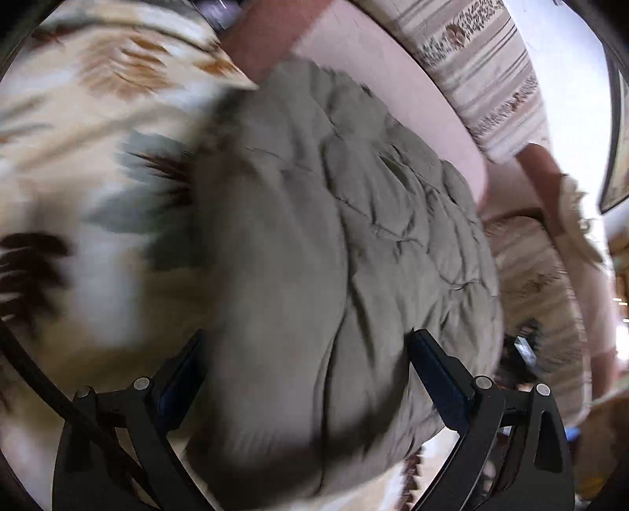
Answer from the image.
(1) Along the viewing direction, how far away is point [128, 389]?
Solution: 2.3 in
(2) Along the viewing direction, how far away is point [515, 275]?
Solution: 22.0 in
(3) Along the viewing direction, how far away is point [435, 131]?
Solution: 15.4 in
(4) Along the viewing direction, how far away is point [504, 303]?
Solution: 22.4 in
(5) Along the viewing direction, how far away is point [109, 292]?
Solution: 3.5 in
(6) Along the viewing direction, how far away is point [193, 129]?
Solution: 6.3 in
